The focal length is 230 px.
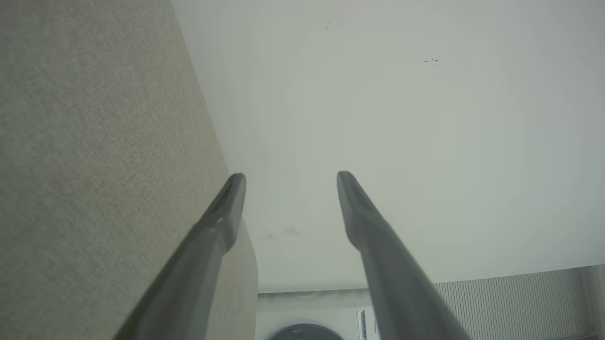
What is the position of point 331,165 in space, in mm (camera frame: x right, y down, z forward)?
(91, 8, 699)

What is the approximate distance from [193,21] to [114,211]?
478 mm

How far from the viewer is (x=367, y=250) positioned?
7.4 centimetres

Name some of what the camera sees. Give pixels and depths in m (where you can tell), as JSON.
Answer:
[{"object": "ribbed panel", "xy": [514, 302], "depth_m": 1.038}, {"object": "white appliance", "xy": [307, 321]}]

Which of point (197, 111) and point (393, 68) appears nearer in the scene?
point (197, 111)

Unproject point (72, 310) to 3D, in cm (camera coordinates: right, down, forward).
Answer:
(-14.6, 9.4, 13.7)

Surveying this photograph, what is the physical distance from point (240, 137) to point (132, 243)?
47.8 centimetres

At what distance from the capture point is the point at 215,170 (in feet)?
1.19

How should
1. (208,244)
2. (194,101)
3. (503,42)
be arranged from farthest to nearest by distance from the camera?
(503,42)
(194,101)
(208,244)

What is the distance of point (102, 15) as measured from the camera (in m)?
0.17

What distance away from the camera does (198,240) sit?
70 mm

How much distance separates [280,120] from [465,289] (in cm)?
118.6

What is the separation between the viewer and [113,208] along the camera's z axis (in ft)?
0.57

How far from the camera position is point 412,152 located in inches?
26.15

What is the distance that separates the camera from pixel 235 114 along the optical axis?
0.61 m

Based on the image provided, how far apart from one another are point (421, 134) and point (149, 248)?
0.67 meters

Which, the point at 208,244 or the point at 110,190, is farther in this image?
the point at 110,190

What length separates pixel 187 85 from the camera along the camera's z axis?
300mm
